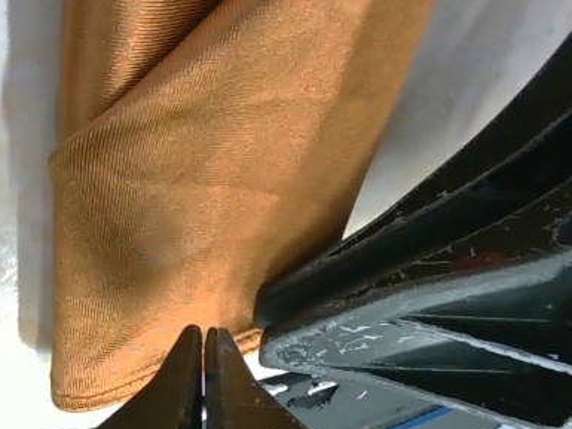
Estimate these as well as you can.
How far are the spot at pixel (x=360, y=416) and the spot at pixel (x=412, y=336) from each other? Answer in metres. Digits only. 0.16
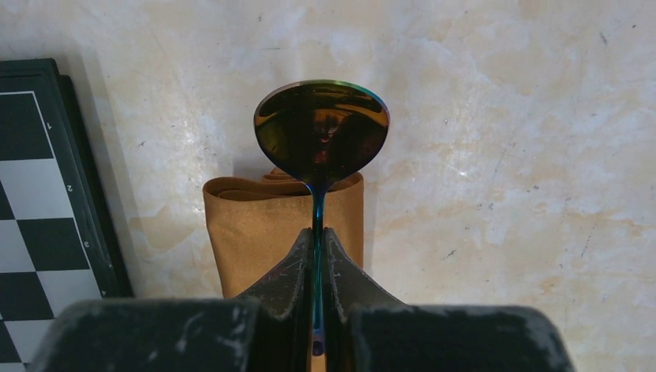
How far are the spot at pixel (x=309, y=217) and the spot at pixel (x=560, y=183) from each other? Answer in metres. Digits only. 0.15
